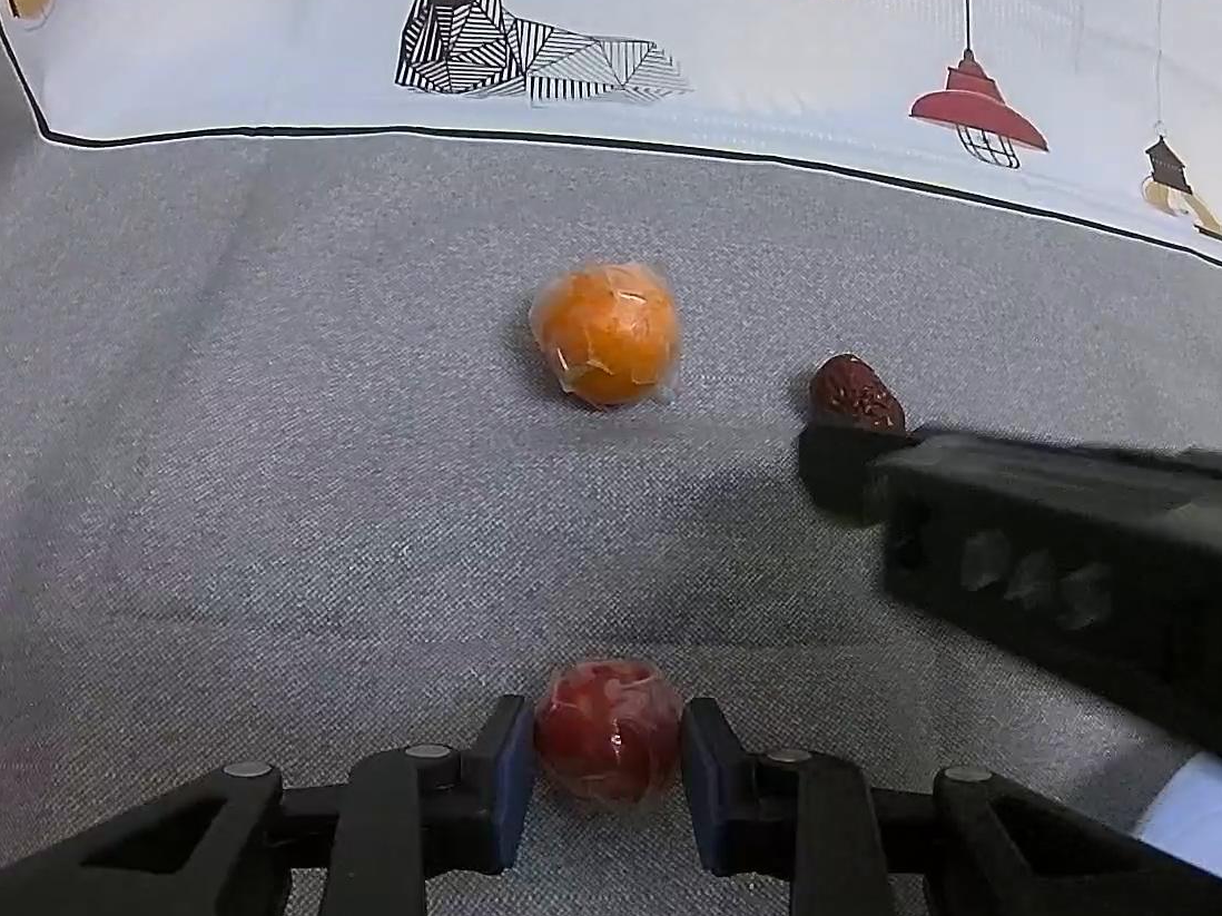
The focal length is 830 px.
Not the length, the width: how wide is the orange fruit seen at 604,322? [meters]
About 0.038 m across.

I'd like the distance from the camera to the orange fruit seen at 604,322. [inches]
Its depth is about 8.4 in.

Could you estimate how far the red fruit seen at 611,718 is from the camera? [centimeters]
Looks like 14.9 cm.

